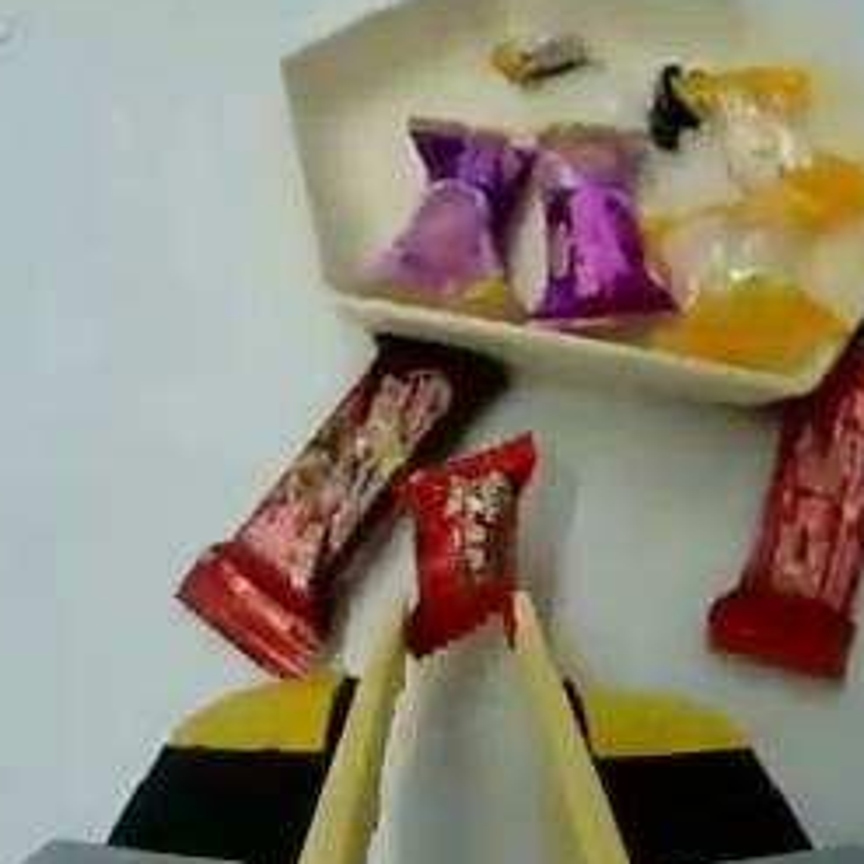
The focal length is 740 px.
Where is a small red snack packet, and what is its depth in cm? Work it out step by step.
Position in the image: (466, 498)
Edges: (465, 460), (477, 628)
Apparent size = sqrt((477 - 465)^2 + (628 - 460)^2) = 168 px
Actual size ≈ 3.5 cm
Depth = focal length * actual size / apparent size = 740 * 3.5 / 168 = 15.4 cm
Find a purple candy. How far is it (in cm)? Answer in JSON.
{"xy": [606, 285], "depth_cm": 18.9}
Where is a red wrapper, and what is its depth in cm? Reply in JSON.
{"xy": [785, 617], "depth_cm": 14.7}
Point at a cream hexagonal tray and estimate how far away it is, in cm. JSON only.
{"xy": [404, 61], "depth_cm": 26.6}
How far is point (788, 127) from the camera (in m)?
0.225
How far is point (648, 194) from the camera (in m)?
0.232
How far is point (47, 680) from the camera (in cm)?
15.2
